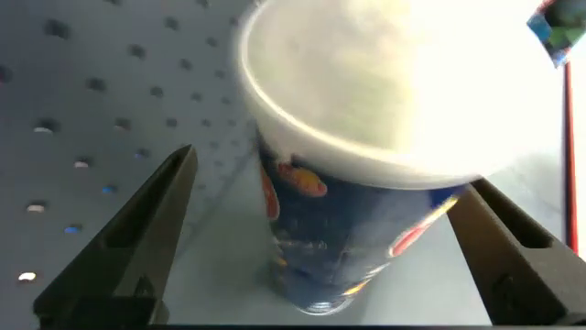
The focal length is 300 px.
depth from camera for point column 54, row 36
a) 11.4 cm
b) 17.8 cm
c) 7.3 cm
a) 11.4 cm
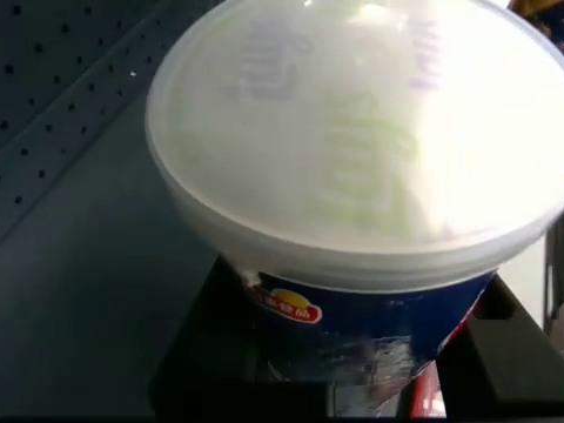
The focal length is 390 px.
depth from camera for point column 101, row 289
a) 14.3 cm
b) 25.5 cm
b) 25.5 cm
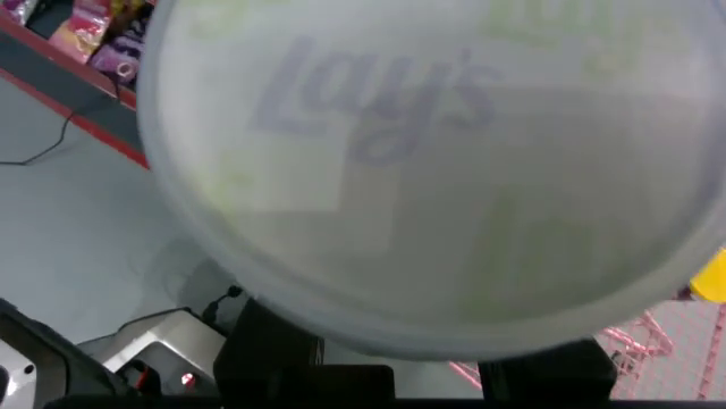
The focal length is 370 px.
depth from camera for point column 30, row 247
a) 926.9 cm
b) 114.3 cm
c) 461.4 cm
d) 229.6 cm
b) 114.3 cm
